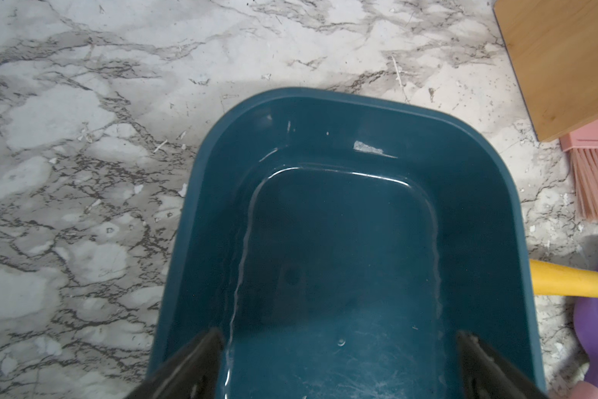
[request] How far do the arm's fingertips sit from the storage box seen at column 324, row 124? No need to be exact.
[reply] 104 mm.
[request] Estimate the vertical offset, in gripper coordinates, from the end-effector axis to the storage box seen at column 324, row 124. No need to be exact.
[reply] 57 mm up.
